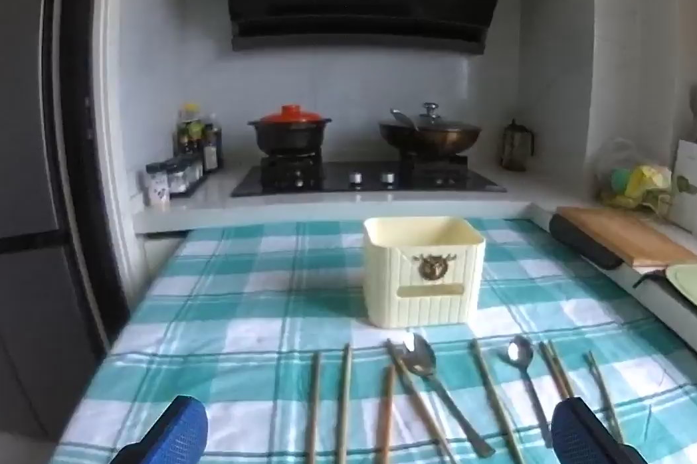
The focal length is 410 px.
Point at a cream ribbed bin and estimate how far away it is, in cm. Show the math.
Pixel: (423, 265)
Edge pixels: (364, 272), (481, 272)
Span in pixels = 481 - 364 = 117 px
True span: about 16.4 cm
Distance = focal length * true span / span in pixels = 410 * 16.4 / 117 = 57.5 cm
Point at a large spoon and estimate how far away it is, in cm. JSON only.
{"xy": [420, 358], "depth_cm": 50.1}
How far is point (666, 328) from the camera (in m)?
0.576
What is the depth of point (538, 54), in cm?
124.1
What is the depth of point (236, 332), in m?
0.562
